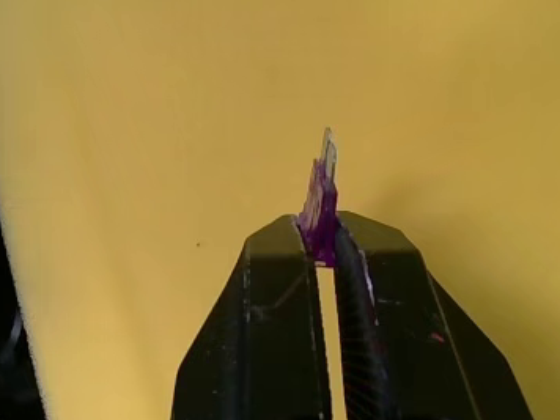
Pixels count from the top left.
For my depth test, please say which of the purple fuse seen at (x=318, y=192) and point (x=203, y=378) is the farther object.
the purple fuse seen at (x=318, y=192)
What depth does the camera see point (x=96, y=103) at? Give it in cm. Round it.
17 centimeters
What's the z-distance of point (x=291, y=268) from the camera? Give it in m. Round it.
0.08 meters
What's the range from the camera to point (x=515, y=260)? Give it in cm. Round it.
10 centimeters
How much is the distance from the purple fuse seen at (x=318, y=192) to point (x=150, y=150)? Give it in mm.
68 millimeters
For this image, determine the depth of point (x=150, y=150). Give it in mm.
153 millimeters
